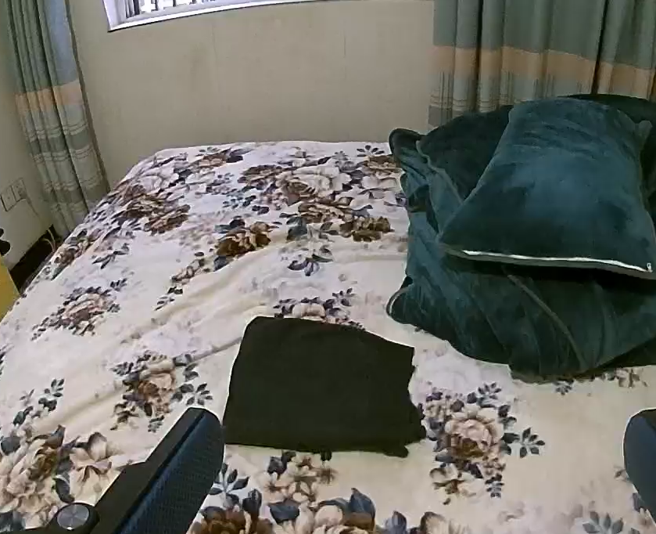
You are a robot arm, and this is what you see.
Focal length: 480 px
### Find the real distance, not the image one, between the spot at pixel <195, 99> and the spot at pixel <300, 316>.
A straight line from the spot at pixel <195, 99> to the spot at pixel <300, 316> would be 1.28 m long.

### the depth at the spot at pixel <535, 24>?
The estimated depth of the spot at pixel <535, 24> from the camera is 1.35 m.

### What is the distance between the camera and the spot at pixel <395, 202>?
The spot at pixel <395, 202> appears at a camera distance of 1.26 m.

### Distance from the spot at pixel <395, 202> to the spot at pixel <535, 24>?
The actual distance between the spot at pixel <535, 24> and the spot at pixel <395, 202> is close to 0.81 m.

